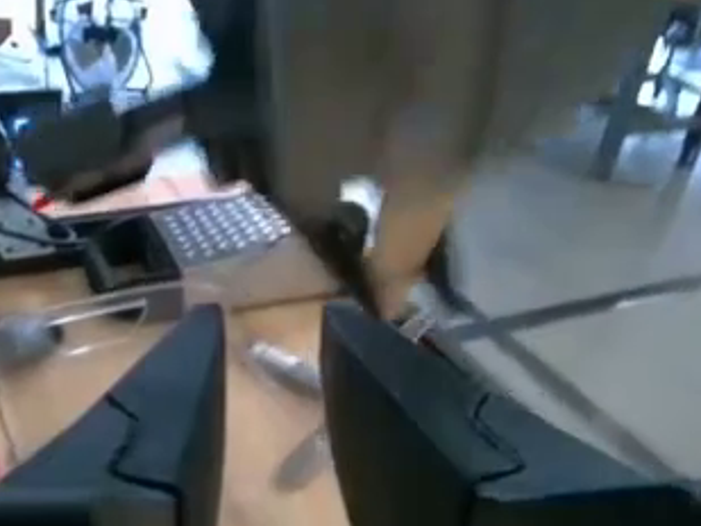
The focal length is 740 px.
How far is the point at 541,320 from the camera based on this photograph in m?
2.385

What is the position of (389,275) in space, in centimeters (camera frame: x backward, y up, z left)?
(-21.9, -0.3, -1.0)

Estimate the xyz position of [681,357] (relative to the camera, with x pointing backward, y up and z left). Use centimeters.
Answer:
(-235.8, -26.6, -93.4)

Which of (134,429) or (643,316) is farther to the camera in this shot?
(643,316)

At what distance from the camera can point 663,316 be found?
2.548 meters

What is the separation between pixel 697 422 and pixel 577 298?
561 millimetres

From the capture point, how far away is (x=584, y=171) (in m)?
3.533

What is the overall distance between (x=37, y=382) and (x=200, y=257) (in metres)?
0.176

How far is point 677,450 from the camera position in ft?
6.541

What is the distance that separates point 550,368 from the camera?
7.151ft

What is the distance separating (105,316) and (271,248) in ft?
0.529

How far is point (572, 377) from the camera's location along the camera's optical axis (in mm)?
2170

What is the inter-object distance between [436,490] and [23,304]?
0.642 m

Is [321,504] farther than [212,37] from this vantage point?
Yes

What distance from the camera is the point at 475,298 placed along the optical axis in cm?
243.5

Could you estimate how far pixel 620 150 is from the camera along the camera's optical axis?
364.7cm

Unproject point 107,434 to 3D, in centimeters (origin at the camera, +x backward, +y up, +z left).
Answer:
(-6.6, -1.6, 2.2)

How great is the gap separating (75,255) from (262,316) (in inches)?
7.54

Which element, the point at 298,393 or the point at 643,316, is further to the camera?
the point at 643,316

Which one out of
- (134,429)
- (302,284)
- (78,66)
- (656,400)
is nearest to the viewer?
(134,429)

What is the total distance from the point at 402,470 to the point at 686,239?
3.234m

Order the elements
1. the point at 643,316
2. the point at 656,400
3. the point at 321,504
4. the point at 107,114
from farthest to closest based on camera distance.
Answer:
the point at 643,316
the point at 656,400
the point at 321,504
the point at 107,114

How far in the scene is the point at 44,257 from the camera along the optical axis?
26.65 inches
